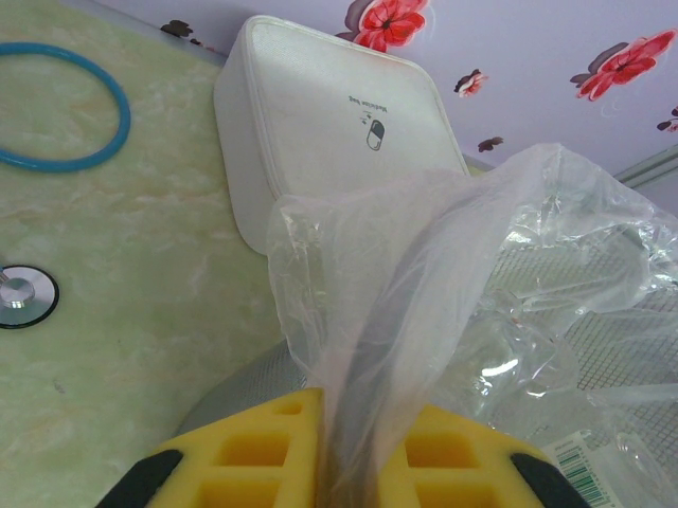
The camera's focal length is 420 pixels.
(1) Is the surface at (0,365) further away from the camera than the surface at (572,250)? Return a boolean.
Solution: true
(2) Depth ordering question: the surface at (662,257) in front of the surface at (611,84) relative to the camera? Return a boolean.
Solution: true
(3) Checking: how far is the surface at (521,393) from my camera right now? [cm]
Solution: 22.6 cm
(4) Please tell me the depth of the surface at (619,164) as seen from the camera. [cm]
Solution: 75.9 cm
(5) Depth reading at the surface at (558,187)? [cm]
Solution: 16.1 cm
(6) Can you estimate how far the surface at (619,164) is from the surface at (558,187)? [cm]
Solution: 75.0 cm
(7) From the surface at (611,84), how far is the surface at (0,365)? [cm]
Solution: 74.6 cm
